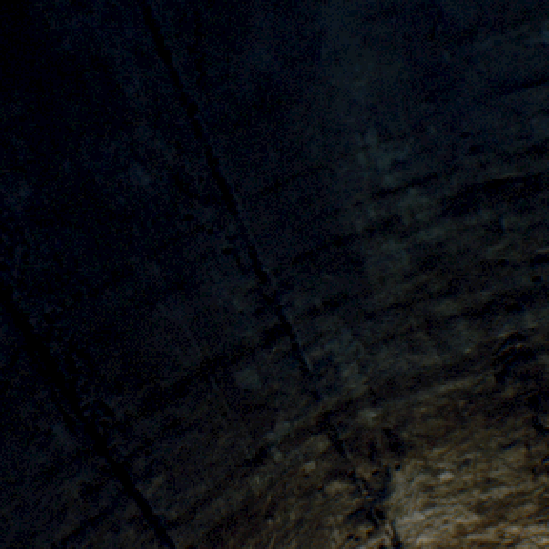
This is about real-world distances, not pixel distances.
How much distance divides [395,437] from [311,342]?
0.85ft

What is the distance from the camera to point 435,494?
1194mm

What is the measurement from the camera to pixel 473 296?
0.99 meters

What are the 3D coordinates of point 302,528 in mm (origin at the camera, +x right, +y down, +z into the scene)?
(37, 429, 1120)

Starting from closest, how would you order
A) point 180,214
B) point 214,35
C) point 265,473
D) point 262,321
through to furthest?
1. point 214,35
2. point 180,214
3. point 262,321
4. point 265,473

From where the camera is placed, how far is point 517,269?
0.96 m

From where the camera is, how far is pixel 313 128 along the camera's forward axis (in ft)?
2.70

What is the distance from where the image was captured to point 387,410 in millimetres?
1083

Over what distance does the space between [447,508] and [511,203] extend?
603mm

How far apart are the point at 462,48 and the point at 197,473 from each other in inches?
28.0

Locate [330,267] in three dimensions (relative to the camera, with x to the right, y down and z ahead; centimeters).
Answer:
(8, -1, 93)

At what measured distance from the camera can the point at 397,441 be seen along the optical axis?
112 cm

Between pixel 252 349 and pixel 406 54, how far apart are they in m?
0.47

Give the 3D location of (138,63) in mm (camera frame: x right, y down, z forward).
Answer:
(-169, -261, 716)

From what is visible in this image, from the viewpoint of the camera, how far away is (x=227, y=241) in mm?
856

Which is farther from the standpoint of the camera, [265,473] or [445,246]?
[265,473]

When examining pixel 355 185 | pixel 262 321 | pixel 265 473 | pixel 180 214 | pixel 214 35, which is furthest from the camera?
pixel 265 473

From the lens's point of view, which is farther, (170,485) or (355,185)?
(170,485)

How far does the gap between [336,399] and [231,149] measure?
0.46m

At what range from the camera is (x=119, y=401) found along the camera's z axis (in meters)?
0.86

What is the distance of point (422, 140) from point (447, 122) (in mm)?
37

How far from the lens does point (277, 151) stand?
829 mm

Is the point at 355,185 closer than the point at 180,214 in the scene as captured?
No
